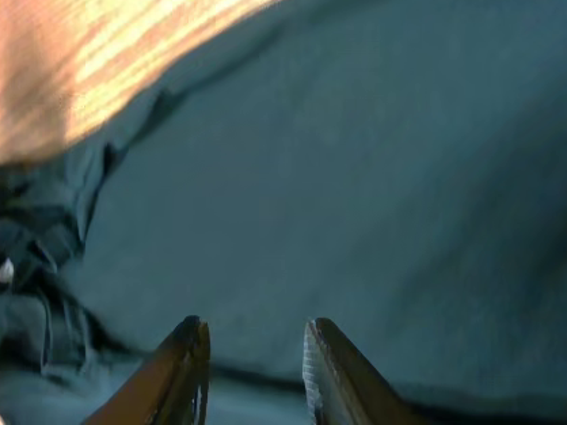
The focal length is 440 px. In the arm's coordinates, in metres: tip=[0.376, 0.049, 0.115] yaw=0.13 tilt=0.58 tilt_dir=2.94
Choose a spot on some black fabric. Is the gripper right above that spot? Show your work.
Black fabric: at (399, 167)
Going straight down, the gripper lands at: (401, 200)
Gap right in the picture ≈ -0.002 m
Gap up in the picture ≈ 0.014 m
Picture right, in the arm's axes = (cos(yaw), sin(yaw)) = (cos(0.13), sin(0.13)) = (0.992, 0.130)
Picture up, in the arm's axes = (-sin(yaw), cos(yaw)) = (-0.130, 0.992)
Move = gap right × picture right + gap up × picture up = -0.002 × (0.992, 0.130) + 0.014 × (-0.130, 0.992) = (-0.004, 0.014) m
Target = tip + move = (0.376, 0.049) + (-0.004, 0.014) = (0.372, 0.063) m
Distance to move = √((-0.004)² + 0.014²) = 0.015 m
Lined up (within 0.02 m)? 0.015 < 0.02, so yes
